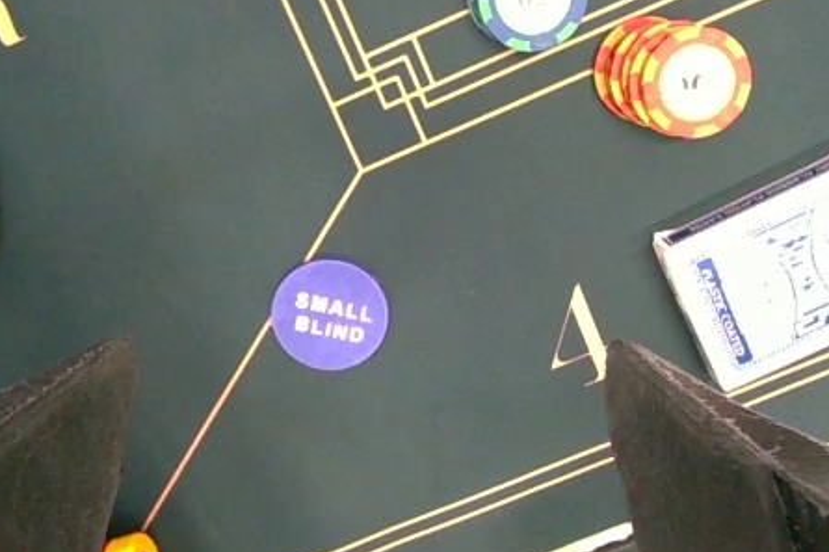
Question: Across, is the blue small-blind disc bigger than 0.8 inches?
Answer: Yep.

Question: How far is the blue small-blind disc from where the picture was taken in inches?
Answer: ~12.9 inches.

